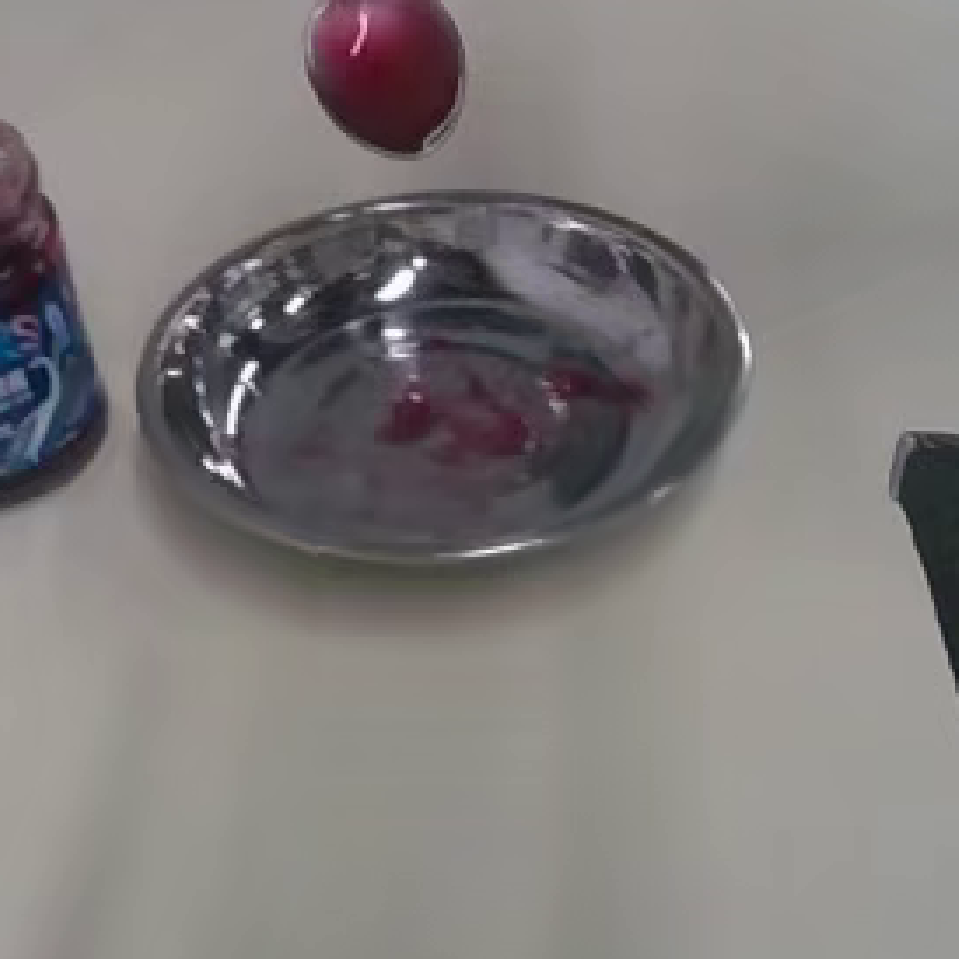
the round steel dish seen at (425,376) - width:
0.138 m
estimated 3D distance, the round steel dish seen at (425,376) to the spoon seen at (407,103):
0.069 m
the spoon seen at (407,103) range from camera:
0.311 m
